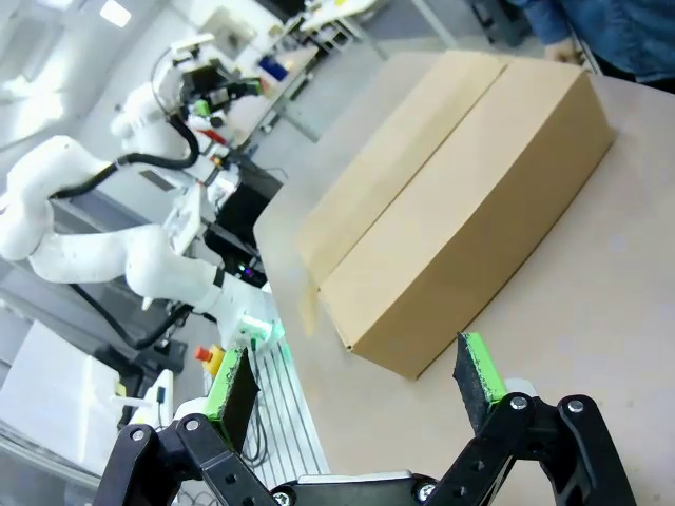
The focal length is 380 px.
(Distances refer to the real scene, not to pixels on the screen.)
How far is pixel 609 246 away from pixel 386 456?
330 mm

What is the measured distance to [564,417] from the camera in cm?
7.8

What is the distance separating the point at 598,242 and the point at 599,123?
0.14m

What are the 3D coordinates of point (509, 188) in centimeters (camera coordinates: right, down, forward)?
(17.2, -7.4, 33.9)

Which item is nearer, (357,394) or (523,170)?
(523,170)

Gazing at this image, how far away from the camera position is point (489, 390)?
9.8 cm

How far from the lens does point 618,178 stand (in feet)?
1.06

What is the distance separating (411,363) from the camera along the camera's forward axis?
414 mm

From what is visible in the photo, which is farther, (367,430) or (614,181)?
(367,430)

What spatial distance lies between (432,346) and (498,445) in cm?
35.0

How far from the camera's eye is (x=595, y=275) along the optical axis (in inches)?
12.05

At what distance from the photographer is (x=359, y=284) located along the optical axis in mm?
423

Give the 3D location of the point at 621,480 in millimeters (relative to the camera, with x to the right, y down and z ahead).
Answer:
(60, 44, 53)

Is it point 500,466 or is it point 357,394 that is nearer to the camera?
point 500,466

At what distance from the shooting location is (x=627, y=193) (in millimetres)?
307

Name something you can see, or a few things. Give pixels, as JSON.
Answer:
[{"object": "box", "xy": [464, 222]}]

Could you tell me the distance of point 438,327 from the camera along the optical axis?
39.9 cm

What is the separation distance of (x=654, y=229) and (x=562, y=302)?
11.9 cm
